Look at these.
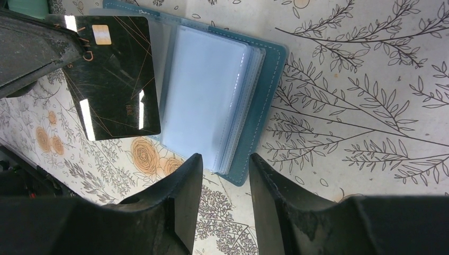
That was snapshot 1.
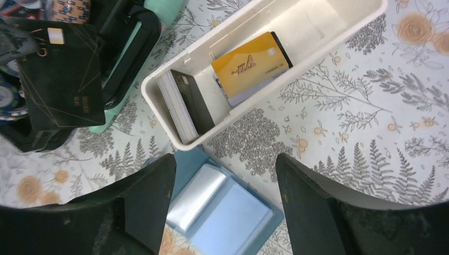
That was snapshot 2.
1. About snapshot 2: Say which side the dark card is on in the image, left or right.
left
